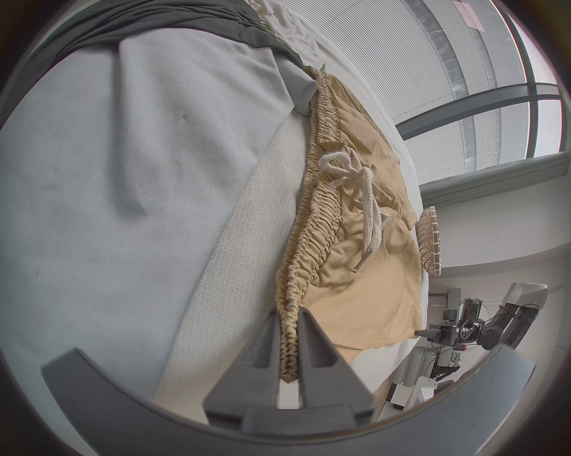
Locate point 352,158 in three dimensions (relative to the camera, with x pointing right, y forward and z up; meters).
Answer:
(0.062, 0.126, 0.064)

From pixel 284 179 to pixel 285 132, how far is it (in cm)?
5.1

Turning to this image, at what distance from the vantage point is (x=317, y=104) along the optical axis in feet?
0.461

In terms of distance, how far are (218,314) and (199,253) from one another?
3.5 centimetres

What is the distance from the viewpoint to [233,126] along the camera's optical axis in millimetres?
84

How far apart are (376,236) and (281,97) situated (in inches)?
5.87

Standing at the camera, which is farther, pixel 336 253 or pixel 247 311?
pixel 336 253

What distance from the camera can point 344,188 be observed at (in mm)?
127

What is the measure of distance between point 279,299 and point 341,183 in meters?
0.103

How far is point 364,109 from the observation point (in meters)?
0.251

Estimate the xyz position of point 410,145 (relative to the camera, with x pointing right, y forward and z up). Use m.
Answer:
(1.131, 1.031, 0.746)

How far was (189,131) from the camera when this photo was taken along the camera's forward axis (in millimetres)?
64

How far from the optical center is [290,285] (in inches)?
3.23

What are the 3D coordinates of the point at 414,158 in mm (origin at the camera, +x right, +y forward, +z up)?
(1238, 1121, 673)

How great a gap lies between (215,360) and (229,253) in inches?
2.52

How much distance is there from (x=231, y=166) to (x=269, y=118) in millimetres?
62

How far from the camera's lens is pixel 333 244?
113 mm

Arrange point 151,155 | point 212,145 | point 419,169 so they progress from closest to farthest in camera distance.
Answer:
point 151,155, point 212,145, point 419,169

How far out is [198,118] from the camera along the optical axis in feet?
0.216

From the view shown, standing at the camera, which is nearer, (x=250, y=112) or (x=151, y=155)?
(x=151, y=155)

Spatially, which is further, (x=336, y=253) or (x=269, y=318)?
(x=336, y=253)

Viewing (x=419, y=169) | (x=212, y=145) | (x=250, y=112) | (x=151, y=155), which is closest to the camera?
(x=151, y=155)

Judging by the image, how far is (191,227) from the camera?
0.222ft
